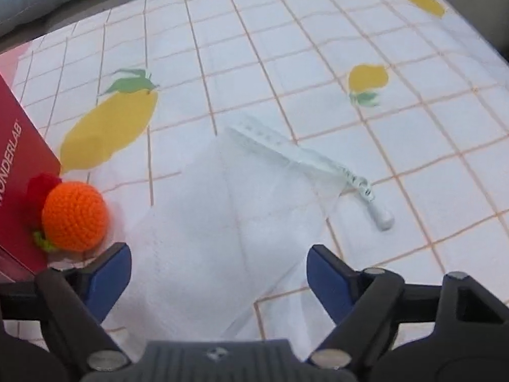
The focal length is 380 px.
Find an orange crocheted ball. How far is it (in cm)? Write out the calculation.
Pixel: (74, 211)
Opposite edges: (75, 181), (75, 251)
Apparent span = 251 - 181 = 70 px
Actual span ~ 4.1 cm
Distance from the camera = focal length * actual span / apparent span = 380 * 4.1 / 70 = 22.3 cm
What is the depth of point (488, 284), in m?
0.153
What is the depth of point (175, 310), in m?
0.187
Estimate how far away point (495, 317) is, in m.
0.063
